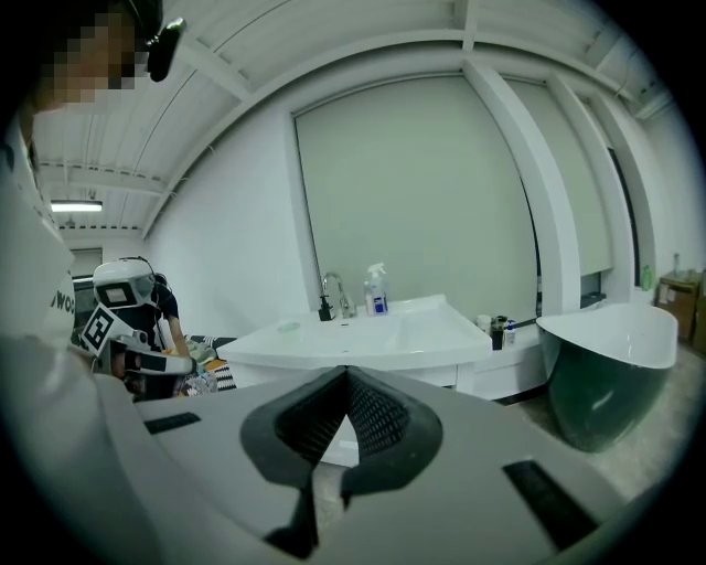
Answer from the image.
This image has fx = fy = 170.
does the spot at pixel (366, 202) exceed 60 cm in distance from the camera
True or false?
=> true
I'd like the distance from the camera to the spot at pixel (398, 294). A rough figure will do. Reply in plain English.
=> Roughly 106 cm from the viewpoint.
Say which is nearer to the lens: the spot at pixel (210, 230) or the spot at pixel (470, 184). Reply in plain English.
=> The spot at pixel (470, 184) is the nearer one.
